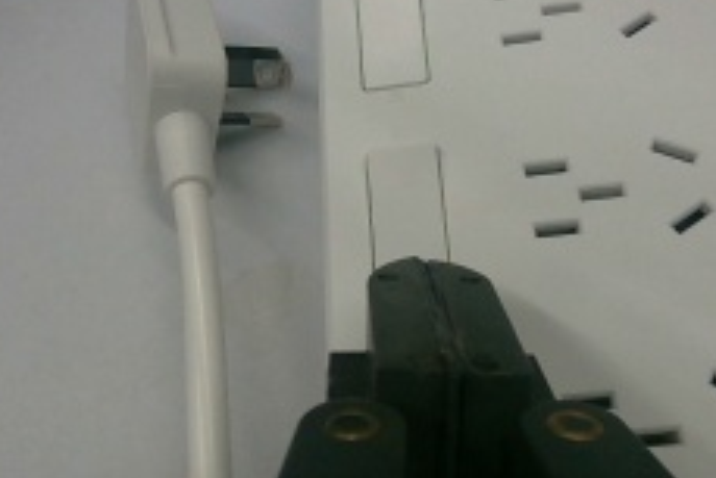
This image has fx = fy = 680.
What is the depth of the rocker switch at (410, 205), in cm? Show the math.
Physical span ≈ 1.3 cm
Edge pixels: (371, 208), (442, 204)
Apparent span = √((442 − 371)² + (208 − 204)²) = 71 px
Distance = focal length × physical span ÷ apparent span = 680 × 1.3 ÷ 71 = 12.5 cm
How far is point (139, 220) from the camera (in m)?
0.164
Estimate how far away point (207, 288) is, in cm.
12.7
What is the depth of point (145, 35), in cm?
13.5
